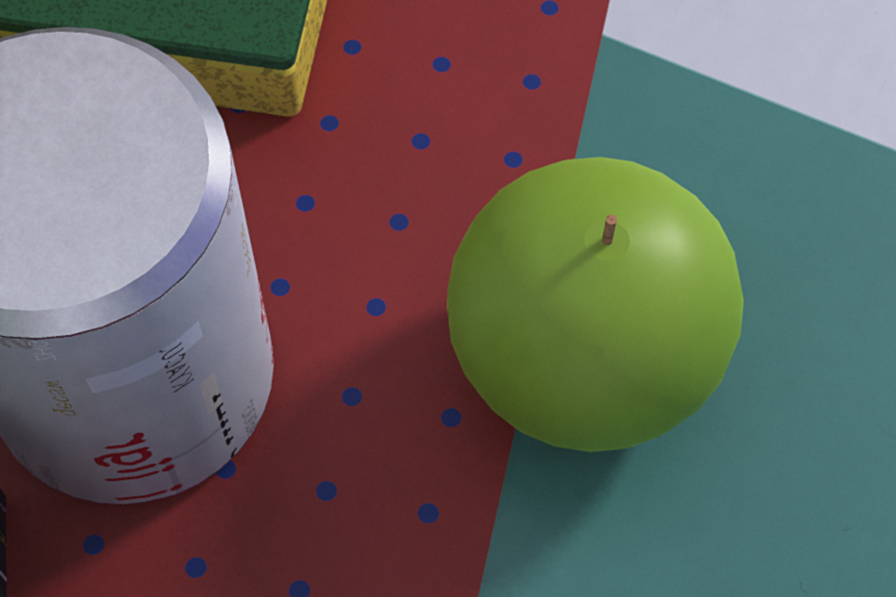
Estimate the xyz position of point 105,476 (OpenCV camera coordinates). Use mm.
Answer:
(-82, 43, 394)

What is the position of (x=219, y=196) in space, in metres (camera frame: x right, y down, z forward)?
(-0.047, -0.021, 0.335)

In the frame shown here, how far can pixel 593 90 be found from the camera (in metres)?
0.475

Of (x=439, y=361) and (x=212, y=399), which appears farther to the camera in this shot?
(x=439, y=361)

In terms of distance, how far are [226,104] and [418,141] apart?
5.6 cm

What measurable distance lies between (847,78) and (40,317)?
4.488 ft

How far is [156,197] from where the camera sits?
0.331 metres

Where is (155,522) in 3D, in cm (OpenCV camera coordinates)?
(-7.4, 5.7, 41.6)

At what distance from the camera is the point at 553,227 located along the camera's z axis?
0.380 m

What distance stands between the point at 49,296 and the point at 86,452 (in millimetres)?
69

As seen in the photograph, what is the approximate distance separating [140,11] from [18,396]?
13.8 centimetres

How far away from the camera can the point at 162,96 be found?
1.122ft

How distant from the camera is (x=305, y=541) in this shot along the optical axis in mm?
414

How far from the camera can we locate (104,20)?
1.464 feet

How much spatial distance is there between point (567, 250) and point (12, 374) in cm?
12.6

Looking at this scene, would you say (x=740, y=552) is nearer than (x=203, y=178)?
No

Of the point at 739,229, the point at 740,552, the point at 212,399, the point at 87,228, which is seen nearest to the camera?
the point at 87,228

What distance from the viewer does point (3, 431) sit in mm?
391

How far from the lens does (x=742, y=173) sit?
1.519 feet

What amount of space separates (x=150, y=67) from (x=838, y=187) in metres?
0.209

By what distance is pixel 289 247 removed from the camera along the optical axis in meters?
0.451

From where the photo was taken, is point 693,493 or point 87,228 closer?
point 87,228

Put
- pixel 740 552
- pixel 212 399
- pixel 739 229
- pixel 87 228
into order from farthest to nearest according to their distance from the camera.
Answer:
1. pixel 739 229
2. pixel 740 552
3. pixel 212 399
4. pixel 87 228
